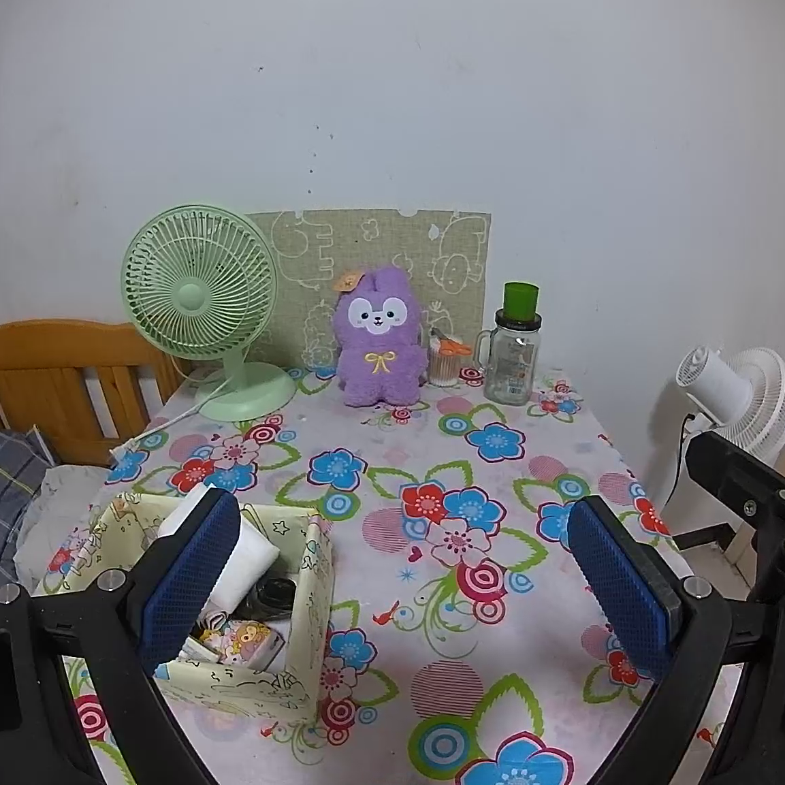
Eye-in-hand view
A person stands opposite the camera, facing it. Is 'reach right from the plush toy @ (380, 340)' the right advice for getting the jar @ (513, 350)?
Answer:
no
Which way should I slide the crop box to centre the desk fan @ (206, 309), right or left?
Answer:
left
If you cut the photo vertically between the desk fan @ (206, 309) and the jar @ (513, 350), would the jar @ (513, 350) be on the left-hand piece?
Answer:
no
